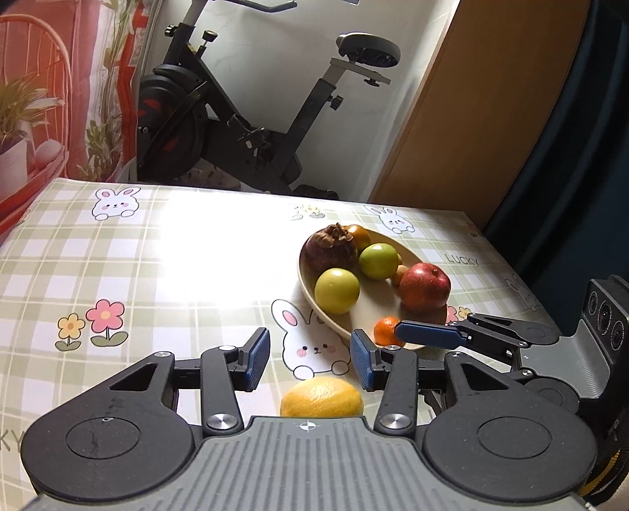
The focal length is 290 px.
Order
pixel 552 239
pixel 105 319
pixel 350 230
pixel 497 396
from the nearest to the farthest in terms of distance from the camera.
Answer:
pixel 497 396
pixel 105 319
pixel 350 230
pixel 552 239

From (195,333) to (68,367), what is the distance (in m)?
0.130

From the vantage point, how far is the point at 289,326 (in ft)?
0.950

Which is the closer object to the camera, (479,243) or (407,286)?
(407,286)

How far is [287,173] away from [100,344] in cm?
97.2

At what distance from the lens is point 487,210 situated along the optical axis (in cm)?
66.3

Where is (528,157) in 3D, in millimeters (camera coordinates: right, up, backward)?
(545, 266, -538)

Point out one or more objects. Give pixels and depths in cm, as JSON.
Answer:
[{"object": "tablecloth", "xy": [117, 275], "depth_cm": 26.5}, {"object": "yellow lemon", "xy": [321, 397], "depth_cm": 19.0}]

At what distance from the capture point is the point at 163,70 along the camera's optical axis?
818mm

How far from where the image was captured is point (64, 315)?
0.685 feet

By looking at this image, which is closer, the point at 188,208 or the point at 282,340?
the point at 282,340

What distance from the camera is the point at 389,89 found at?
41.67 inches

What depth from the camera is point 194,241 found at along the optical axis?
33.7cm

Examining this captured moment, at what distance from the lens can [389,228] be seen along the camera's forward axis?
489mm

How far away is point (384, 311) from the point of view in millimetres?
338

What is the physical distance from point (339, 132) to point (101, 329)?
4.087 feet

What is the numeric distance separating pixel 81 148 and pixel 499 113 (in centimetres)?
100.4

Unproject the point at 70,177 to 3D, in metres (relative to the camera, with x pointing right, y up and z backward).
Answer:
(-0.553, 0.204, -0.494)
